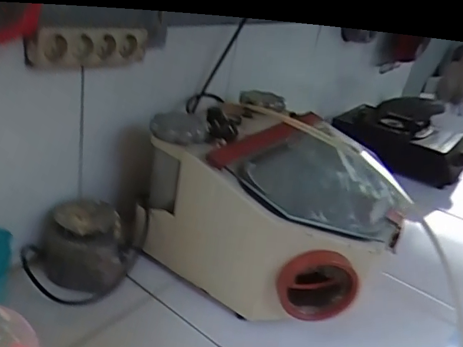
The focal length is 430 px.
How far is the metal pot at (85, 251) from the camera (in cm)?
72.9
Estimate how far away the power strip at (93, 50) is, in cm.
68.5
